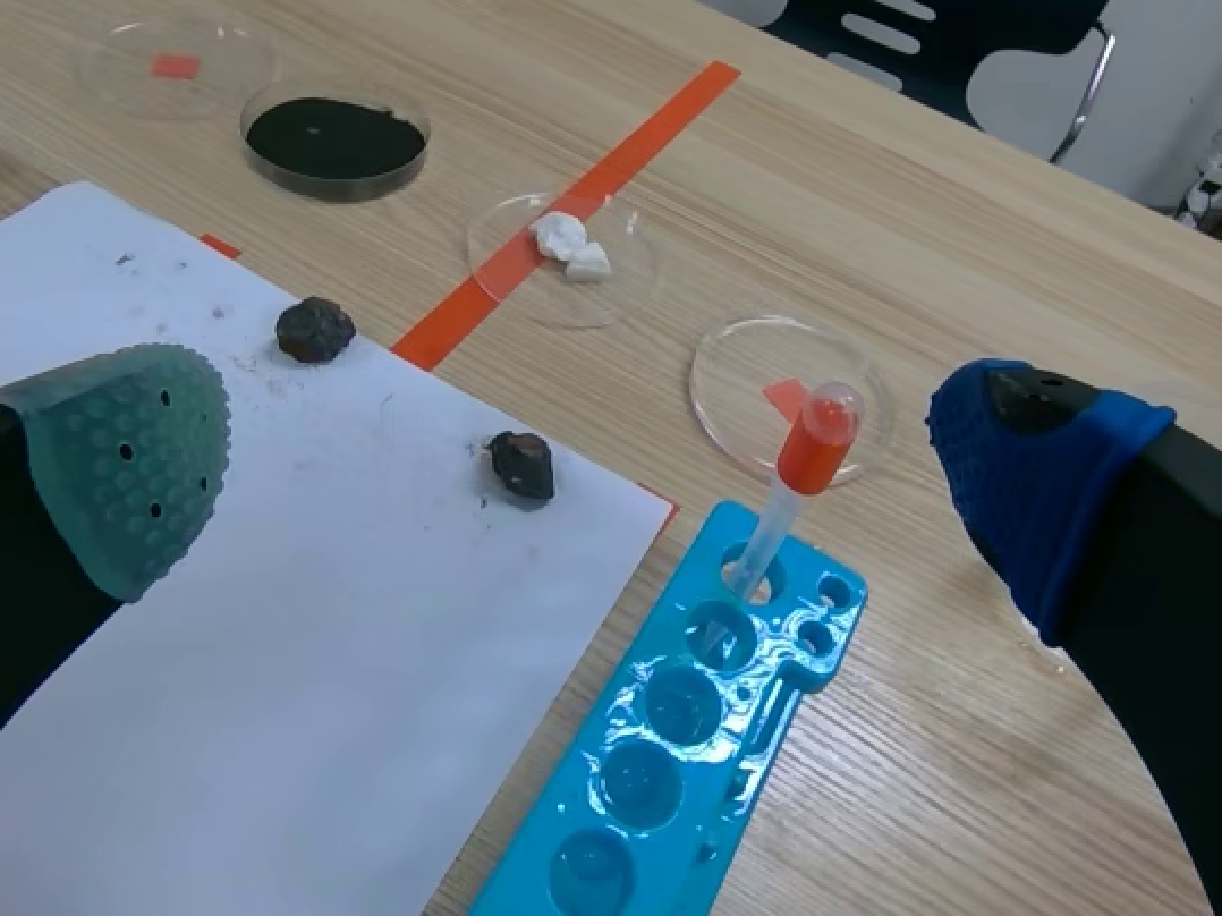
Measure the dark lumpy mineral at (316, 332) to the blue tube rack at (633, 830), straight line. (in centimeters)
22.4 cm or so.
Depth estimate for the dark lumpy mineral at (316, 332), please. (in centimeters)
34.2 cm or so.
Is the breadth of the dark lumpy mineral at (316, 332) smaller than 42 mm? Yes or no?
Yes
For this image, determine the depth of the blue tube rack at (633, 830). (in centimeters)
20.3 cm from the camera.
